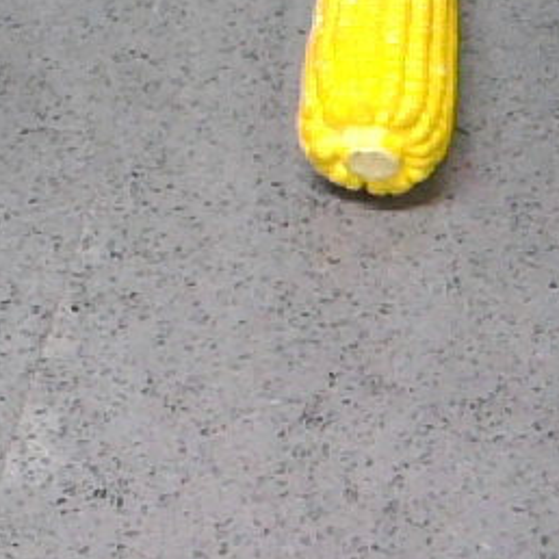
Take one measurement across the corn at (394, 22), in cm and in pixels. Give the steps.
Actual size ≈ 4.8 cm
Edge pixels: (314, 17), (455, 26)
Apparent size = √((455 − 314)² + (26 − 17)²) = 141 px
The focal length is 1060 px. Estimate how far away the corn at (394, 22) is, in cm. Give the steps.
Distance from the camera = focal length × actual size ÷ apparent size = 1060 × 4.8 ÷ 141 = 36.1 cm
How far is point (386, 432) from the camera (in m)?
0.309
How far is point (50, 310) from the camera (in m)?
0.334
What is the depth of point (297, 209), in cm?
36.2
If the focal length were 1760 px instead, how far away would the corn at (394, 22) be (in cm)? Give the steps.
Distance from the camera = focal length × actual size ÷ apparent size = 1760 × 4.8 ÷ 141 = 59.9 cm
